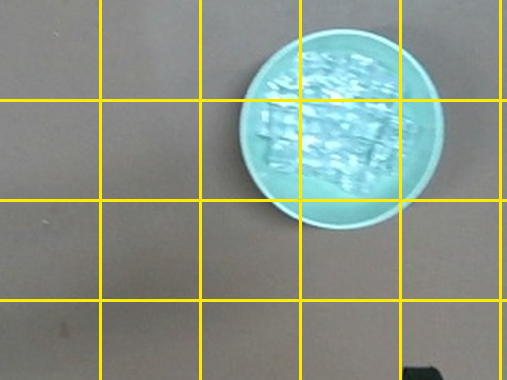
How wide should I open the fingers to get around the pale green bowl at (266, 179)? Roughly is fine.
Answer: 5 inches
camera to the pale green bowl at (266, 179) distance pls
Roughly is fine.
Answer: 19 inches
